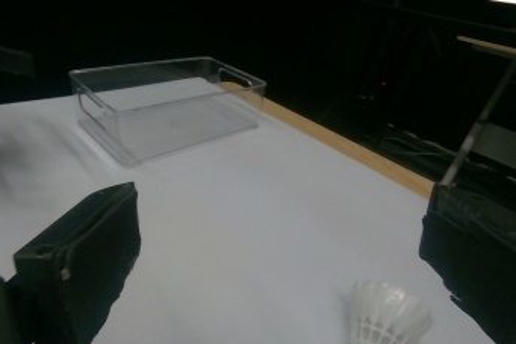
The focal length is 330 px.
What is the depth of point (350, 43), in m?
1.644
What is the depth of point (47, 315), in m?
0.061
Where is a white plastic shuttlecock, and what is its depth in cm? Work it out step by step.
Location: (389, 317)
Edges: (350, 322), (432, 322)
Size in pixels = 432 - 350 = 82 px
Real size ≈ 5.8 cm
Depth = focal length * real size / size in pixels = 330 * 5.8 / 82 = 23.3 cm
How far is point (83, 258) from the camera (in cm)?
6.5
